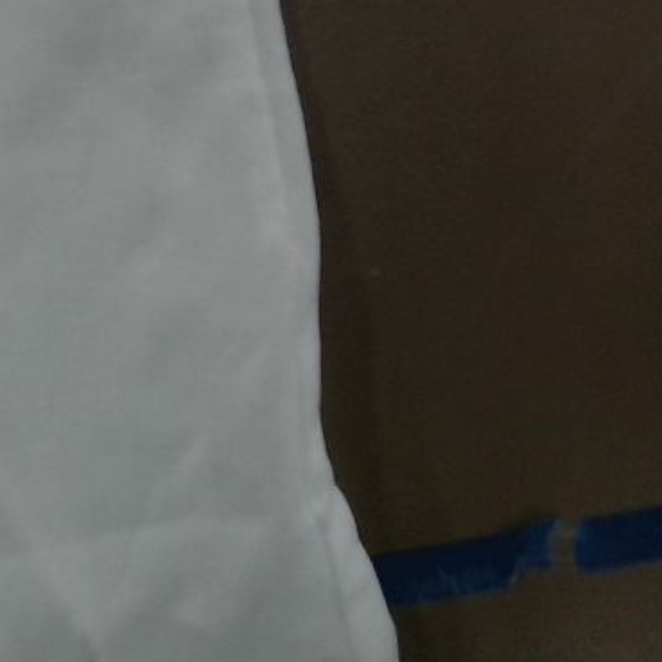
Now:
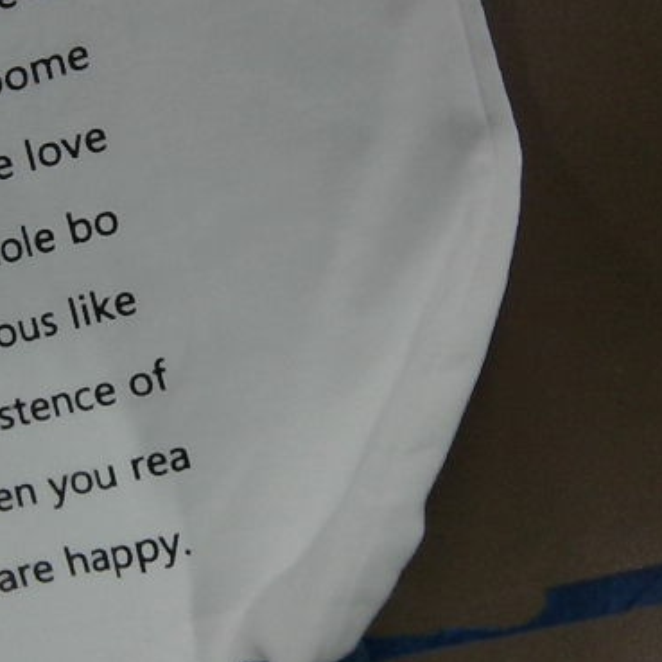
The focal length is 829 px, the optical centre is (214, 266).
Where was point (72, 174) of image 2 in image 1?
out of view
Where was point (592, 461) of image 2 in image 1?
[329, 399]
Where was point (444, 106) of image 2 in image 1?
out of view
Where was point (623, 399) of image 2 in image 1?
[379, 312]
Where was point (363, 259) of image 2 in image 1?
[22, 66]
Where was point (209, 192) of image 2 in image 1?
out of view
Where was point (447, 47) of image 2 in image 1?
out of view
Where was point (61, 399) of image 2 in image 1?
out of view
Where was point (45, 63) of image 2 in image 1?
out of view
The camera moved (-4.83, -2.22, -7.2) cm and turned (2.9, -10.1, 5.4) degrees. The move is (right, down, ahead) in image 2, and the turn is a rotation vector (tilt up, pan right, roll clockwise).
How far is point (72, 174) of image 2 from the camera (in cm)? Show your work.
In image 1: out of view, so can't triangulate
Estimated depth ~ 22.7 cm
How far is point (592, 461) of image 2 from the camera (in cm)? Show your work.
In image 1: (329, 399)
Lens distortion: small
With the camera's turn undone = (329, 399) rotated by (-2.9, 10.1, -5.4) degrees = (500, 430)
Parallax in x = 500 - 592 = -92 px
Pixels from centre = 500 - 214 = 286 px
Depth = (focal length * move right - pixels from centre * move ahead) / parallax = (829 * (-4.83) - 286 * (-7.2)) / (-92) = (-4004.07 - (-2059.2)) / (-92) = -1944.87 / (-92) = 21.1 cm
